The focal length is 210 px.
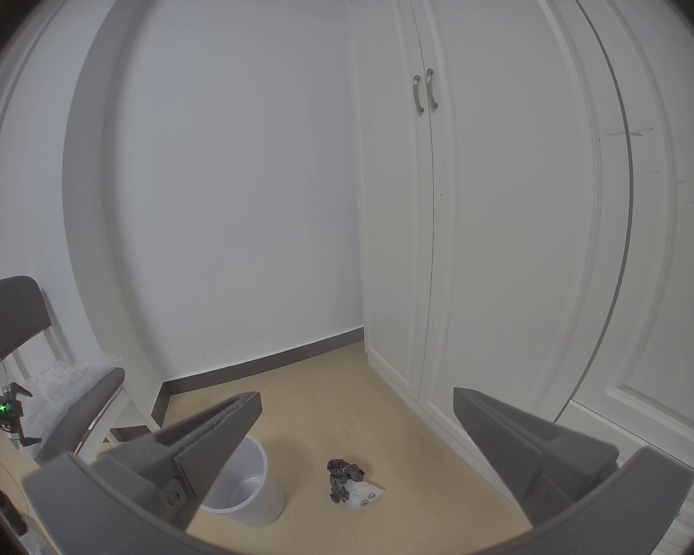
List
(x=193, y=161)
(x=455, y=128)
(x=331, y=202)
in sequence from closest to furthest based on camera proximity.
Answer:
(x=455, y=128)
(x=193, y=161)
(x=331, y=202)

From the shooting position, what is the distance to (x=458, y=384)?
487 millimetres

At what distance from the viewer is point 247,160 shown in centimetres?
77.1

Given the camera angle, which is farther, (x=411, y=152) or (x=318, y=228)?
(x=318, y=228)

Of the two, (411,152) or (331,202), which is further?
(331,202)

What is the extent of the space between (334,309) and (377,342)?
334 millimetres

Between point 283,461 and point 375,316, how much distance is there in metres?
0.653

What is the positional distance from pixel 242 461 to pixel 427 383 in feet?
2.076

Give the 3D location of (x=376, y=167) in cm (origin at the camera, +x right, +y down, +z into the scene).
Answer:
(9.7, -36.7, 65.1)

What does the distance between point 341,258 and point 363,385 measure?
0.632m

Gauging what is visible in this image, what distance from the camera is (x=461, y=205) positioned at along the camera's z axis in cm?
40.8

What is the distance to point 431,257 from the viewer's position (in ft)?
1.699

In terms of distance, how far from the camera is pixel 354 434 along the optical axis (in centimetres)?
65.0

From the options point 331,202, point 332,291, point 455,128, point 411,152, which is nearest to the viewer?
point 455,128

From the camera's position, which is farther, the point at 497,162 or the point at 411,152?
the point at 411,152

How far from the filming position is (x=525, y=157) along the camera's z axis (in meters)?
0.259

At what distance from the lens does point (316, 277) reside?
1.033 metres

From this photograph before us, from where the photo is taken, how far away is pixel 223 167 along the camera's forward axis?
73.6 cm

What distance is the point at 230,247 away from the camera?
0.829 m

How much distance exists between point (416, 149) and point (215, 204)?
774 millimetres

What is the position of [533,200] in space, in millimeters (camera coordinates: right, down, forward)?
(314, -137, 269)

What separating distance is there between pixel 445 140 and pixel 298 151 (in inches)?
26.73

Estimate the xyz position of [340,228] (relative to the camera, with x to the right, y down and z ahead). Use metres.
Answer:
(-0.031, -0.242, 1.031)
